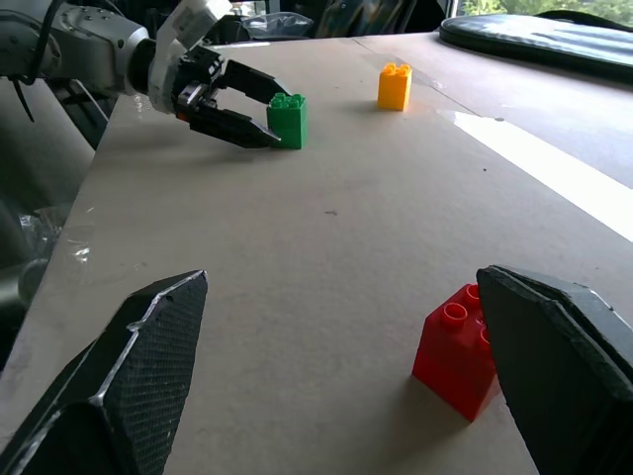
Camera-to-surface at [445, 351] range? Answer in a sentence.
It's roughly 144mm from the lens.
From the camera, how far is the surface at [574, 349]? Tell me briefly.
64mm, roughly.
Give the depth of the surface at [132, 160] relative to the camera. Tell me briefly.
About 333mm.
